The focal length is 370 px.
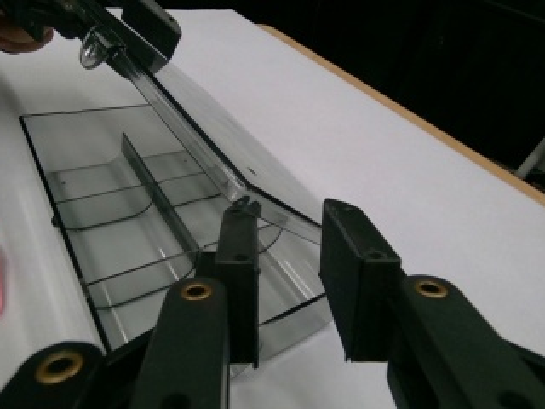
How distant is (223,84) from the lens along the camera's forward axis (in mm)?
419

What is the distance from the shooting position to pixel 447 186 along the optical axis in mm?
368

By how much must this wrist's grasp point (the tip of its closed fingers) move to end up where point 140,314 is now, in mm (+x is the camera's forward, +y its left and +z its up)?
(73, 72, -49)

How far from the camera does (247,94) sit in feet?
1.358

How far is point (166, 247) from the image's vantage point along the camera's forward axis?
8.78 inches

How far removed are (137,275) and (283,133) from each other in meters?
0.215

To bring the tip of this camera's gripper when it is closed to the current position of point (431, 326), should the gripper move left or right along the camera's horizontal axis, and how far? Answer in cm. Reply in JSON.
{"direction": "right", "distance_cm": 2.1}

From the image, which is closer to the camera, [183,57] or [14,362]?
[14,362]

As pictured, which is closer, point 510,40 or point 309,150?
point 309,150

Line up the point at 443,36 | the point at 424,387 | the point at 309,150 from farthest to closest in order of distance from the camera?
the point at 443,36
the point at 309,150
the point at 424,387

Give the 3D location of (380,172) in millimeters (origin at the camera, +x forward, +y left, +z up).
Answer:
(357, -103, 30)

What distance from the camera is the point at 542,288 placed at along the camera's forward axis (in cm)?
28.8

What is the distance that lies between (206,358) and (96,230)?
7.58 inches

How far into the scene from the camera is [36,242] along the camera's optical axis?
204mm

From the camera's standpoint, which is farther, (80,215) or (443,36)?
(443,36)

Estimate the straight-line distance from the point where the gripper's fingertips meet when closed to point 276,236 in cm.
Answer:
13.5

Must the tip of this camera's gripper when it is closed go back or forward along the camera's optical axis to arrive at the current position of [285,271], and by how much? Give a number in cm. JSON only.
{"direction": "forward", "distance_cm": 11.8}

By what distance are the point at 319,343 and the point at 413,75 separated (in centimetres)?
156.5

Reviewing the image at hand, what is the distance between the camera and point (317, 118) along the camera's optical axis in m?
0.412

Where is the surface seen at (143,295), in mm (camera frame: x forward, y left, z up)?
(194, 69, -49)

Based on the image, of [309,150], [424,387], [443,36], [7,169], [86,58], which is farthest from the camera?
[443,36]

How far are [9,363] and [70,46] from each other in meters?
0.358

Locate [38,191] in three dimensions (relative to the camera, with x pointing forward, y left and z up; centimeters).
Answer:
(23.3, 15.2, 0.8)

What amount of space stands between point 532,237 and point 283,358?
274mm

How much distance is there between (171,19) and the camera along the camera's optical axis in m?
0.228

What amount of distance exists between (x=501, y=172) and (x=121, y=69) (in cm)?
44.5

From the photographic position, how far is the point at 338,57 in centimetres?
163.1
